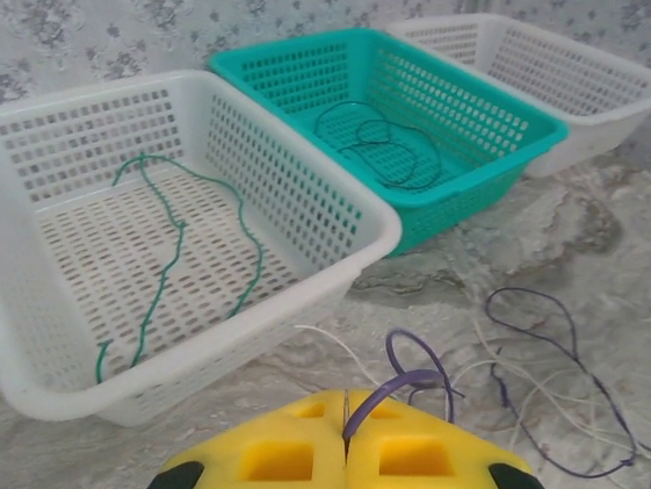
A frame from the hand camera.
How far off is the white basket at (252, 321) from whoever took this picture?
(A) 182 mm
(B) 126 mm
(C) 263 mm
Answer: (C)
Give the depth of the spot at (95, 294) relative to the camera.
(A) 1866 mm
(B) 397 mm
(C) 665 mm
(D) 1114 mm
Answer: (B)
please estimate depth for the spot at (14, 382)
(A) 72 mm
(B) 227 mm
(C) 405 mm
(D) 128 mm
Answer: (B)
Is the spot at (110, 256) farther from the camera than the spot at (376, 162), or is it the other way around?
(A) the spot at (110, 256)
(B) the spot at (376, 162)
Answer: (B)
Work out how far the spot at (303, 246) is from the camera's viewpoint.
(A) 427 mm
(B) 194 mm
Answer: (A)
